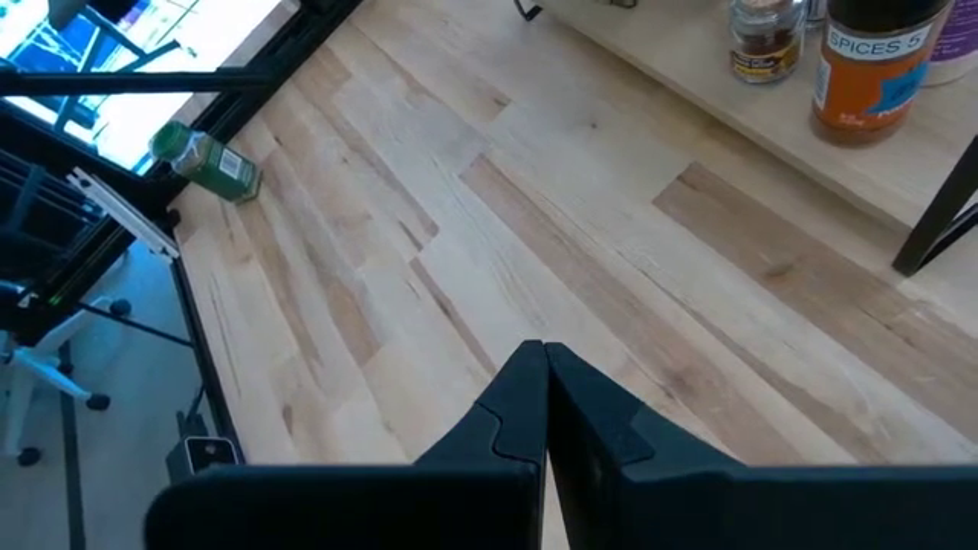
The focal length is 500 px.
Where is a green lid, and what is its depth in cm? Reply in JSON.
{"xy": [171, 139], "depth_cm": 51.4}
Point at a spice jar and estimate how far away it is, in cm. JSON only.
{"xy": [766, 32], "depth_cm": 27.5}
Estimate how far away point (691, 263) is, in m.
0.334
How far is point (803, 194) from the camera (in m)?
0.319
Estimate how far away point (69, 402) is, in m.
1.981
